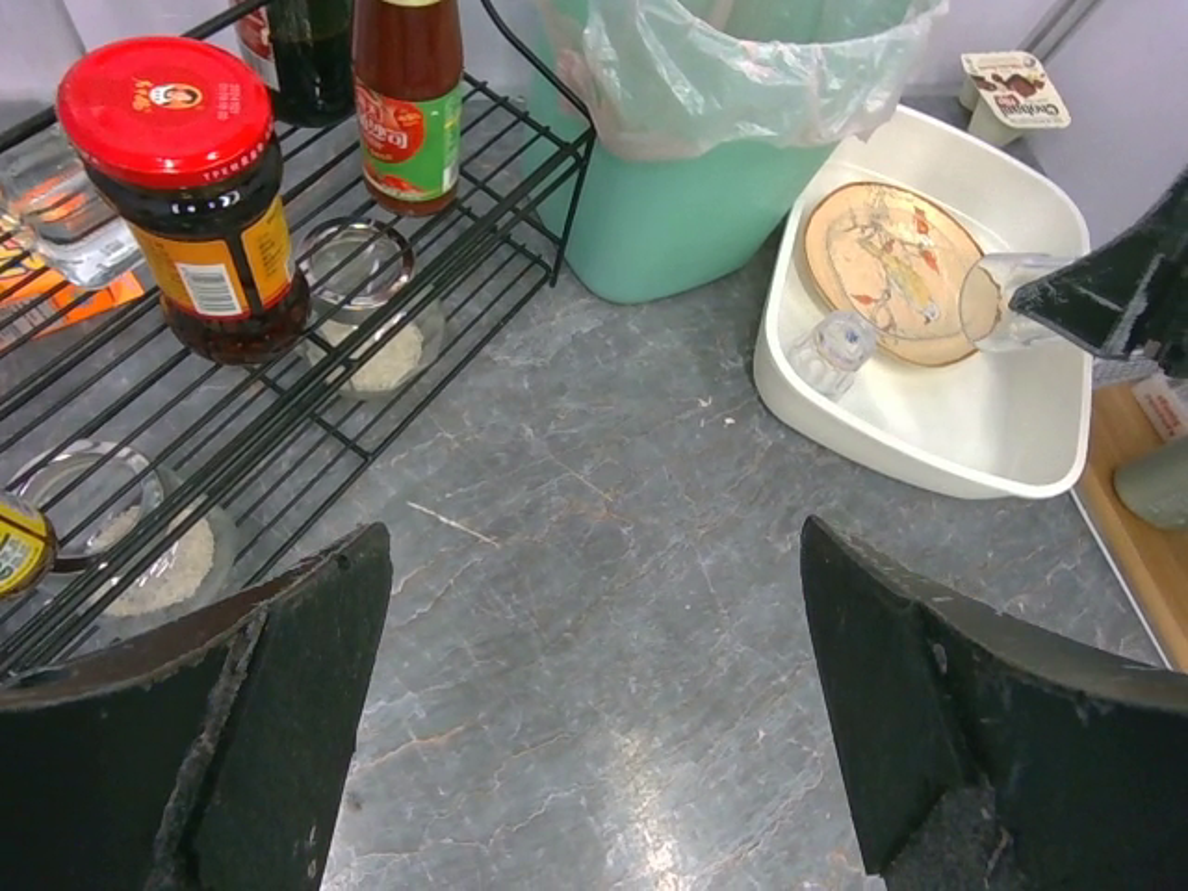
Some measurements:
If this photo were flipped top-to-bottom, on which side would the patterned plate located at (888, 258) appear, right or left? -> right
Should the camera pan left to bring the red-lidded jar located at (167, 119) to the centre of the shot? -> yes
